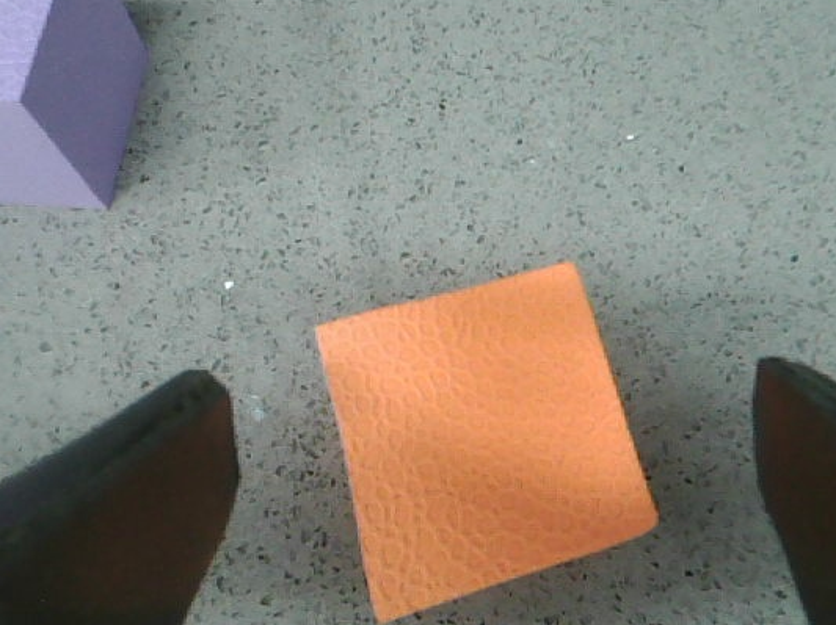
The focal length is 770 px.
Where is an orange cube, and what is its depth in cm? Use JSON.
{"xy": [482, 433], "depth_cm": 15.7}
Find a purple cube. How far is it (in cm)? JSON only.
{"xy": [50, 57], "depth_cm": 19.7}
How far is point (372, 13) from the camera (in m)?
0.277
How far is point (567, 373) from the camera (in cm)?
16.3
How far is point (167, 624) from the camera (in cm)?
8.9
